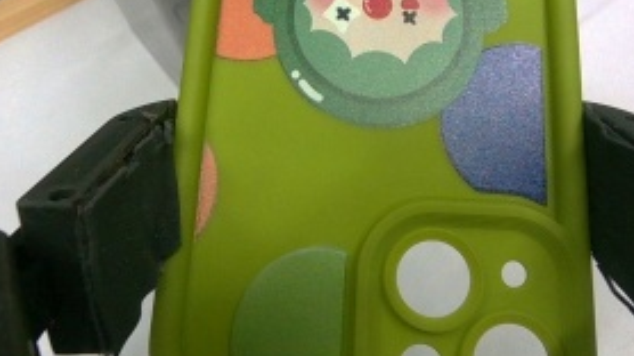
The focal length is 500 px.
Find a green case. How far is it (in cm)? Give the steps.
Position in the image: (381, 268)
Opposite edges: (179, 114), (580, 114)
Size in the image = 580 - 179 = 401 px
True size: about 6.9 cm
Depth = focal length * true size / size in the image = 500 * 6.9 / 401 = 8.6 cm
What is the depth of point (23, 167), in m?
0.252
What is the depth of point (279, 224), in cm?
8.2
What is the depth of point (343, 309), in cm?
7.9
